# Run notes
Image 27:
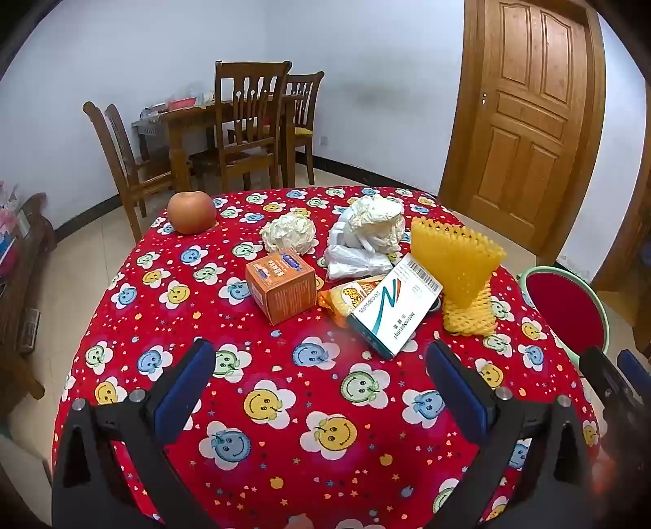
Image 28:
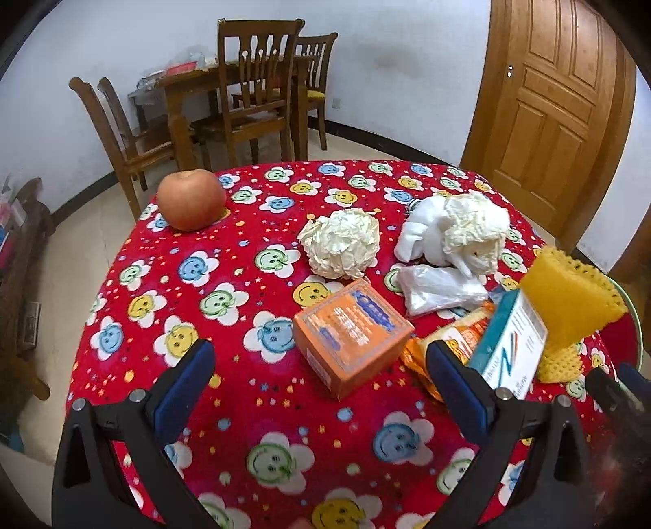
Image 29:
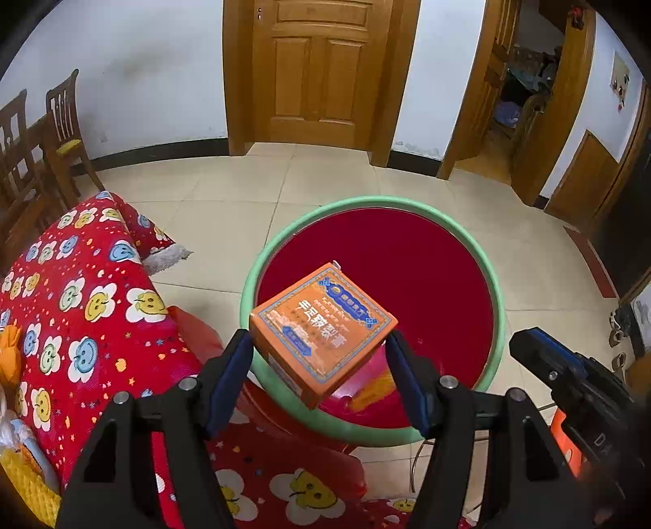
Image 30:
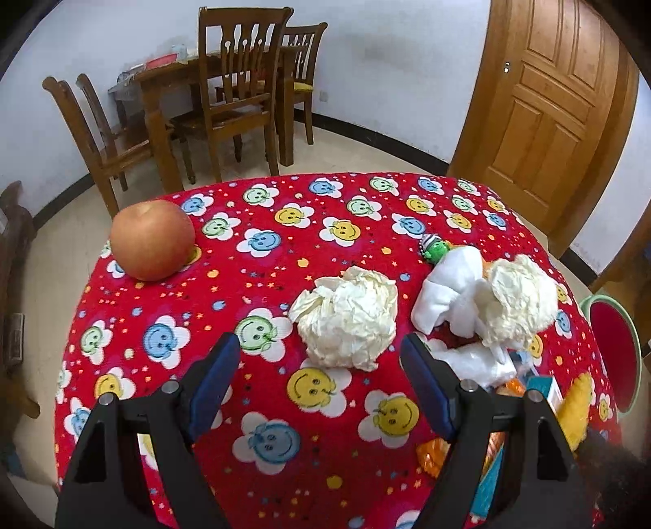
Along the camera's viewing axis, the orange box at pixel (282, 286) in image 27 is 20.1 cm out.
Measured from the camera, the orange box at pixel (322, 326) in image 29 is 9.7 cm away.
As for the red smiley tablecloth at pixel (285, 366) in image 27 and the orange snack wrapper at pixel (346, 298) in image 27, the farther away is the orange snack wrapper.
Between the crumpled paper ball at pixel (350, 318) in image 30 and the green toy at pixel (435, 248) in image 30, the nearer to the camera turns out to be the crumpled paper ball.
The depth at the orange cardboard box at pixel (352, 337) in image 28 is 11.9 cm.
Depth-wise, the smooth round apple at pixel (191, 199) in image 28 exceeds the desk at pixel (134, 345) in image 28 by 6.8 cm.
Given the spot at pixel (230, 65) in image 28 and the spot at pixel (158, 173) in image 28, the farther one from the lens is the spot at pixel (158, 173) in image 28.
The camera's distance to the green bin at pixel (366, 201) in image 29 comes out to 26.8 cm.
